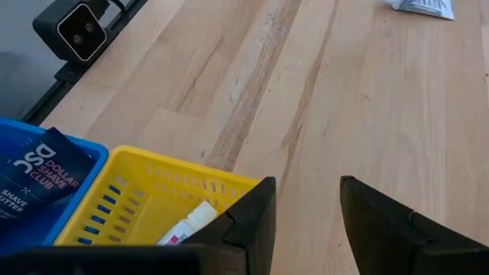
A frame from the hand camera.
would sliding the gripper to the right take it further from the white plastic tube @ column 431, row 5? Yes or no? No.
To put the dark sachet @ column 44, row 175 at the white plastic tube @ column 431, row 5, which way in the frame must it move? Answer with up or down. Up.
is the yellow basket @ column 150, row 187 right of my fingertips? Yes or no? No.
